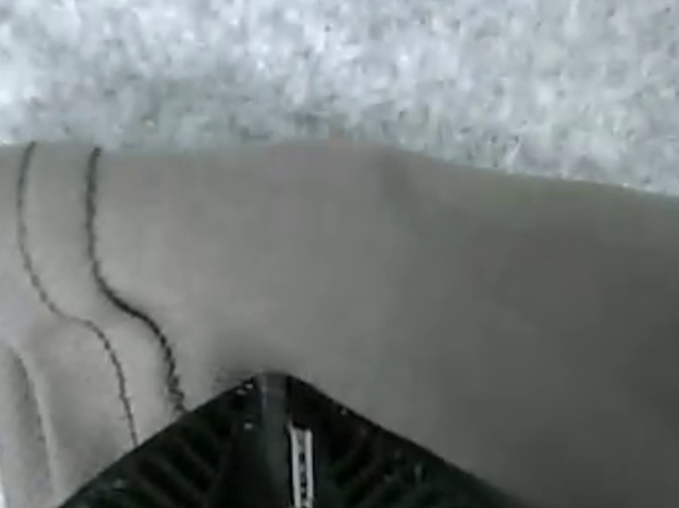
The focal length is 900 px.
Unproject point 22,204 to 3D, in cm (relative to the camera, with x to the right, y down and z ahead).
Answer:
(-3.7, -0.6, 10.4)

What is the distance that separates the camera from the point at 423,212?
11.2 centimetres

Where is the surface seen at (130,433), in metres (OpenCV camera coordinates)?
(-0.027, 0.023, 0.116)

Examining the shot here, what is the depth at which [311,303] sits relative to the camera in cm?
11.4

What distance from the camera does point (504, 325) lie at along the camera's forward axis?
116 millimetres

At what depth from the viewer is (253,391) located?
117 mm

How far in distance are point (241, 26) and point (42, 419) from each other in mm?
55

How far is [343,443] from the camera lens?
4.41 inches

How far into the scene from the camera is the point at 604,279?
0.376 ft

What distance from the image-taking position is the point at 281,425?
0.12 metres

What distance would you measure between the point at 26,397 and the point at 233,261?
0.03m

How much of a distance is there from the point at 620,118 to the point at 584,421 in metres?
0.04

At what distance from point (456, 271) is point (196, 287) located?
0.03m

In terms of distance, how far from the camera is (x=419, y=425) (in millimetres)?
119

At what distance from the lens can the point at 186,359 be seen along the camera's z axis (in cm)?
11.5

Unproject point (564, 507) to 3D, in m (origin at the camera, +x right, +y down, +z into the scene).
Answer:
(0.030, 0.034, 0.121)
